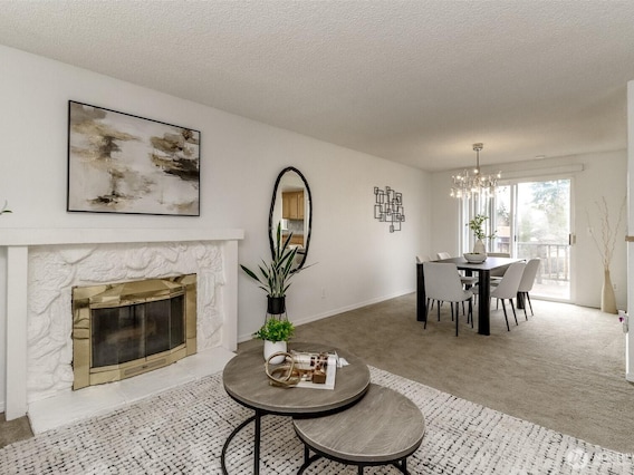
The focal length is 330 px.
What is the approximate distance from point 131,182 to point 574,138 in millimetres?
5334

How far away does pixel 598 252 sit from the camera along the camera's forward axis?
17.2 ft

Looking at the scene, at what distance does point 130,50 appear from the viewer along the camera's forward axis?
7.53ft

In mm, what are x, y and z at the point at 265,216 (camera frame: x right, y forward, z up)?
(-608, 3851, 241)

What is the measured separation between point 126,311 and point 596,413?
3539 mm

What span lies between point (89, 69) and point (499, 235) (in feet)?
21.3

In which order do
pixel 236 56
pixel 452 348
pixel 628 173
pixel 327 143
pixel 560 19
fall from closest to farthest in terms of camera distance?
pixel 560 19 < pixel 236 56 < pixel 628 173 < pixel 452 348 < pixel 327 143

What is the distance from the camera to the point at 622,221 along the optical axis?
16.6 ft

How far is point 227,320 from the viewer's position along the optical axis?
3.36 metres

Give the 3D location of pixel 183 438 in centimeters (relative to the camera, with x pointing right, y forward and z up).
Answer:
(-79, 194, -119)

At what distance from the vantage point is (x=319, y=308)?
4.55 metres

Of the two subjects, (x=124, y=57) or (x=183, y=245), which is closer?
(x=124, y=57)

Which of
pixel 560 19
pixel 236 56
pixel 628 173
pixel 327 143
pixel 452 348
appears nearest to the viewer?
pixel 560 19

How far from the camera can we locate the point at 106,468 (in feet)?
5.54

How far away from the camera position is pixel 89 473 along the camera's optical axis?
1658 millimetres

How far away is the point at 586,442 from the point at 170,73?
12.4 ft

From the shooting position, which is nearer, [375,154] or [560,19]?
[560,19]

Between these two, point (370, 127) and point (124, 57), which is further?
point (370, 127)

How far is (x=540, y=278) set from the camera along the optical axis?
597 cm

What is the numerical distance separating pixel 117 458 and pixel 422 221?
6.22 meters

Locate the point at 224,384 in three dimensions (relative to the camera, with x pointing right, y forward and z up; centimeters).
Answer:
(-49, 173, -77)

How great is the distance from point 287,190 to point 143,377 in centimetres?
247

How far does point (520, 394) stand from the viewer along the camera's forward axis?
2.52 metres
